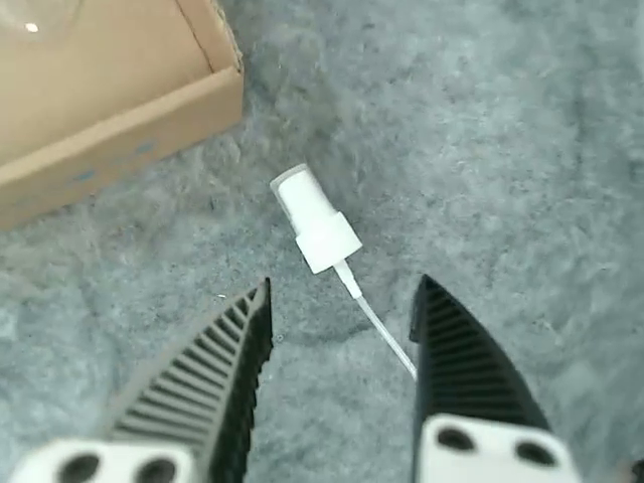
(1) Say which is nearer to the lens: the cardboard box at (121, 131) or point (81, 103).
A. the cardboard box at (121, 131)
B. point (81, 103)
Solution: A
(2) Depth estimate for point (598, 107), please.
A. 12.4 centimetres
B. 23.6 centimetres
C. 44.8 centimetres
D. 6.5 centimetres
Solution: B
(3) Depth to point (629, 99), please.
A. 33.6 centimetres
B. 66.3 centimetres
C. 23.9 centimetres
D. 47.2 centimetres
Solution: C
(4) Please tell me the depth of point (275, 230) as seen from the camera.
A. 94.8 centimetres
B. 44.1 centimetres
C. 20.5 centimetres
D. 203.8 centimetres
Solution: C
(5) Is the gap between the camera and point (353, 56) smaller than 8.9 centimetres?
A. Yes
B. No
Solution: B
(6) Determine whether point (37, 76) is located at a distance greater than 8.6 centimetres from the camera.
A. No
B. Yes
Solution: B
